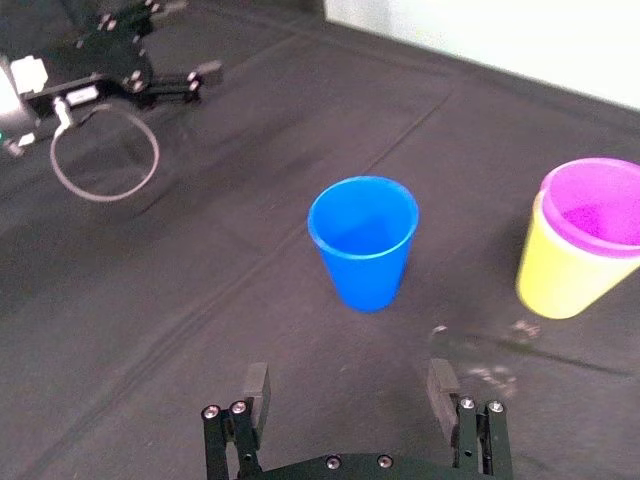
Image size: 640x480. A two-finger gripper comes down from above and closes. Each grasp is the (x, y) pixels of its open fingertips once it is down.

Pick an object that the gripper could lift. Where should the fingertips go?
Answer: [[299, 249], [430, 239]]

